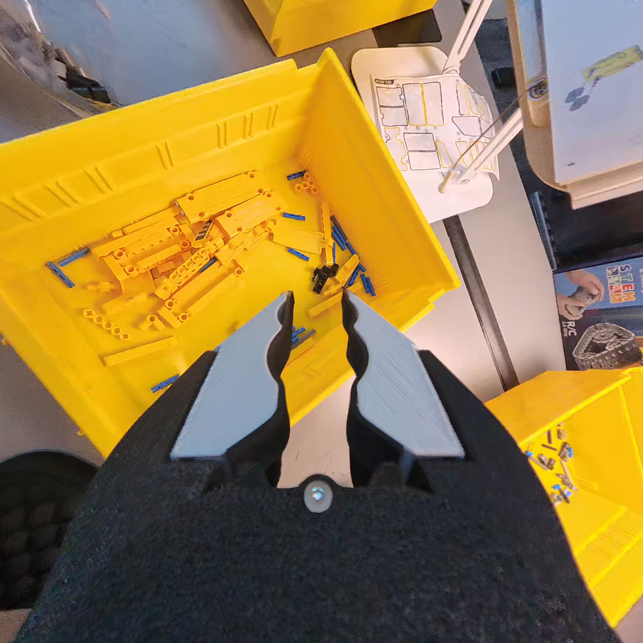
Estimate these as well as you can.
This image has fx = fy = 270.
The surface at [550, 109] has a depth from the camera of 17 cm.
By my estimate, the surface at [154, 391] is 24 cm from the camera.
Of the pair the surface at [150, 192] and the surface at [509, 284], the one farther out is the surface at [509, 284].
From the viewpoint of this photo, the surface at [160, 253] is 24 cm away.
Between the surface at [560, 145] and the surface at [57, 4], the one closer to the camera is the surface at [560, 145].
